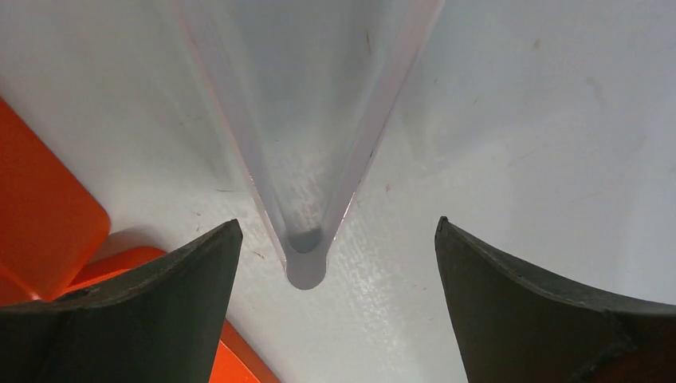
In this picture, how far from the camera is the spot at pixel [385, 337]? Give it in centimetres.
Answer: 22.5 cm
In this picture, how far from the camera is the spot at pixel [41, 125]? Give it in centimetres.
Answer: 13.8 cm
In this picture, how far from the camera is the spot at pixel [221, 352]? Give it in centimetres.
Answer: 21.4 cm
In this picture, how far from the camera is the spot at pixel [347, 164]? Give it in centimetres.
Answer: 15.9 cm
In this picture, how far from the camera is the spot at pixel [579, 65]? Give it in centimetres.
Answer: 14.5 cm
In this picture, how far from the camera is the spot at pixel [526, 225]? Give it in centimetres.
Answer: 18.7 cm
